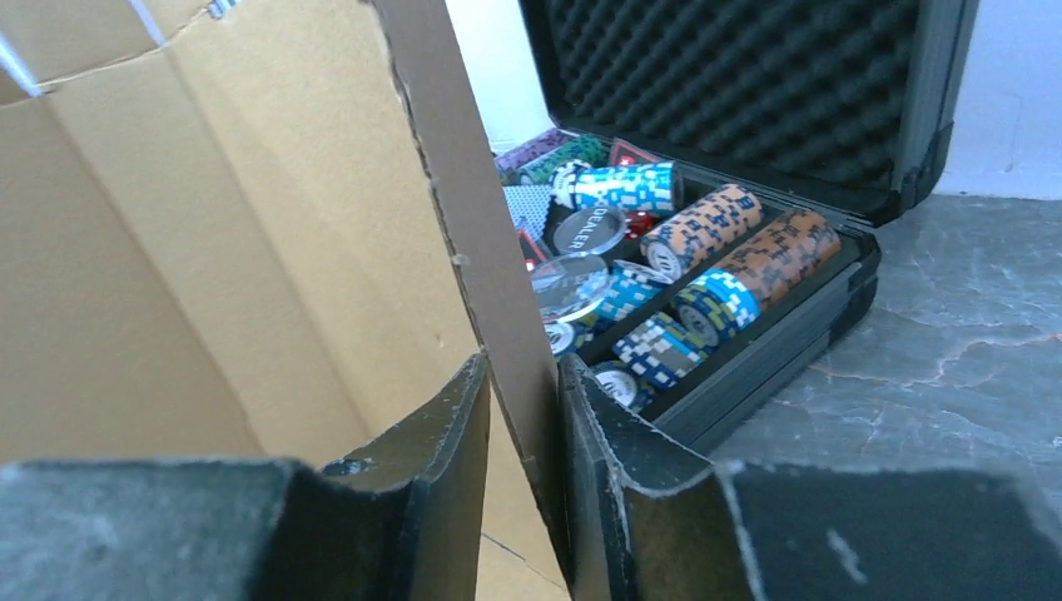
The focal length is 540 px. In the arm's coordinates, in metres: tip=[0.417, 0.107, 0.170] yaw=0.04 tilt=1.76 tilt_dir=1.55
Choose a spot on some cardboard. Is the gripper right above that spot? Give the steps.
Cardboard: pixel (263, 272)
Where the gripper would land: (522, 363)
Offset right in the picture: about -0.136 m
Offset up in the picture: about 0.109 m
Picture right, in the arm's axes = (cos(yaw), sin(yaw)) = (cos(0.04), sin(0.04)) = (0.999, 0.040)
Picture up, in the arm's axes = (-sin(yaw), cos(yaw)) = (-0.040, 0.999)
Move = offset right * picture right + offset up * picture up = -0.136 * (0.999, 0.040) + 0.109 * (-0.040, 0.999) = (-0.140, 0.103) m
Target = tip + move = (0.417, 0.107) + (-0.140, 0.103) = (0.277, 0.210) m
Distance to move = sqrt((-0.140)^2 + 0.103^2) = 0.174 m
Lined up (within 0.02 m)? 0.174 >= 0.02, so no
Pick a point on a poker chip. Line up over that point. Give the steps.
Poker chip: pixel (661, 351)
Where the gripper would land: (522, 363)
Offset right in the picture: about 0.043 m
Offset up in the picture: about 0.085 m
Picture right, in the arm's axes = (cos(yaw), sin(yaw)) = (cos(0.04), sin(0.04)) = (0.999, 0.040)
Picture up, in the arm's axes = (-sin(yaw), cos(yaw)) = (-0.040, 0.999)
Move = offset right * picture right + offset up * picture up = 0.043 * (0.999, 0.040) + 0.085 * (-0.040, 0.999) = (0.040, 0.087) m
Target = tip + move = (0.417, 0.107) + (0.040, 0.087) = (0.457, 0.194) m
Distance to move = sqrt(0.040^2 + 0.087^2) = 0.096 m
Lined up before the move (within 0.02 m)? 0.096 >= 0.02, so no
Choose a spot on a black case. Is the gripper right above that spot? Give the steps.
Black case: pixel (790, 94)
Where the gripper would land: (522, 363)
Offset right in the picture: about 0.151 m
Offset up in the picture: about 0.217 m
Picture right, in the arm's axes = (cos(yaw), sin(yaw)) = (cos(0.04), sin(0.04)) = (0.999, 0.040)
Picture up, in the arm's axes = (-sin(yaw), cos(yaw)) = (-0.040, 0.999)
Move = offset right * picture right + offset up * picture up = 0.151 * (0.999, 0.040) + 0.217 * (-0.040, 0.999) = (0.142, 0.223) m
Target = tip + move = (0.417, 0.107) + (0.142, 0.223) = (0.559, 0.330) m
Distance to move = sqrt(0.142^2 + 0.223^2) = 0.264 m
Lined up (within 0.02 m)? 0.264 >= 0.02, so no
